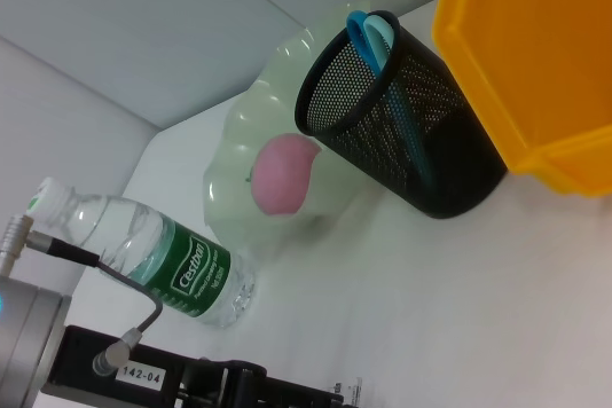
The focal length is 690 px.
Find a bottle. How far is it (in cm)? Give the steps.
Position in the image: (203, 281)
Edges: (38, 189), (247, 304)
Size in the image = sqrt((247 - 38)**2 + (304 - 189)**2) = 239 px
True size ~ 17.6 cm
Depth = focal length * true size / size in the image = 690 * 17.6 / 239 = 50.8 cm
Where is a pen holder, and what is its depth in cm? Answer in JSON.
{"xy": [402, 124], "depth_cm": 36.9}
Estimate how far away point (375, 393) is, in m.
0.383
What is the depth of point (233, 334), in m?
0.538
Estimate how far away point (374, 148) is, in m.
0.376
